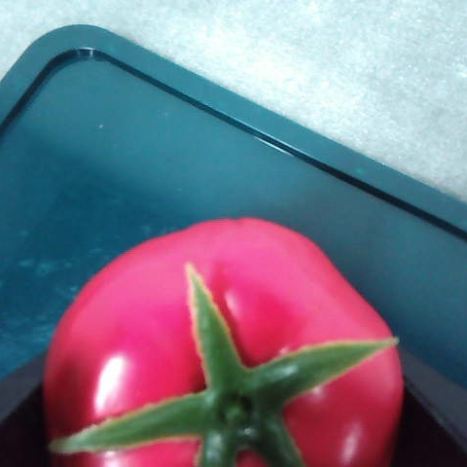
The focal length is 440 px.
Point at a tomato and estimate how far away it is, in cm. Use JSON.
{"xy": [130, 352], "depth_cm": 8.1}
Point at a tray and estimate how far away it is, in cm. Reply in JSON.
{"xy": [102, 148], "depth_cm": 16.5}
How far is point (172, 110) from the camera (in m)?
0.168
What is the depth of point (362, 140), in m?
0.163
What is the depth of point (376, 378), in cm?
8.6
